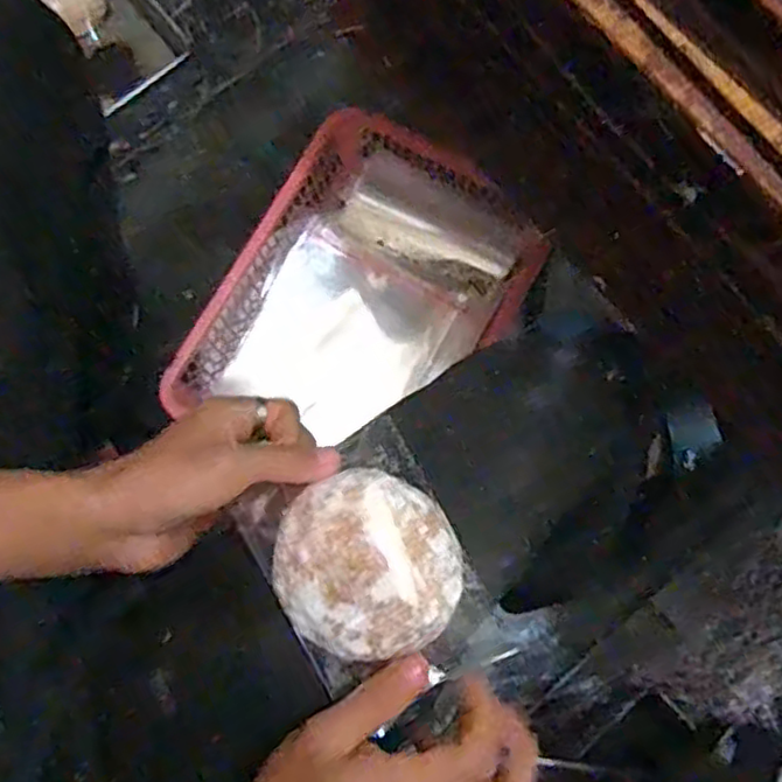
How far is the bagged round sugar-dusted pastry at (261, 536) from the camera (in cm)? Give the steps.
Edge pixels: (340, 448), (459, 669)
Actual size ≈ 11.9 cm
Size in pixels = √((459 − 340)² + (669 − 448)²) = 251 px
Focal length ≈ 760 px
Depth = focal length × actual size ÷ size in pixels = 760 × 11.9 ÷ 251 = 36.0 cm
